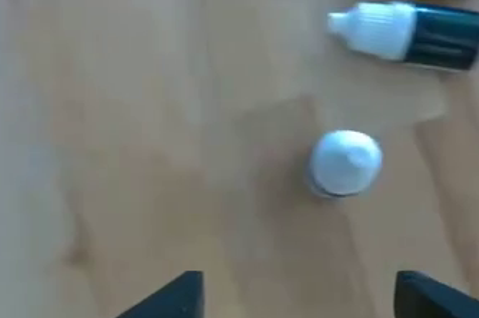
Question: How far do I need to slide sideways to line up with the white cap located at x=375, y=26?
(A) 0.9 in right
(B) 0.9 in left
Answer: (A)

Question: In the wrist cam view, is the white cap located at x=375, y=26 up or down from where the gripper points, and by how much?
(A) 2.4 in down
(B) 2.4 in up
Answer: (B)

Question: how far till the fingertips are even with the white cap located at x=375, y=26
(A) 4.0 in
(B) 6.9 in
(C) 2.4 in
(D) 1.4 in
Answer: (C)

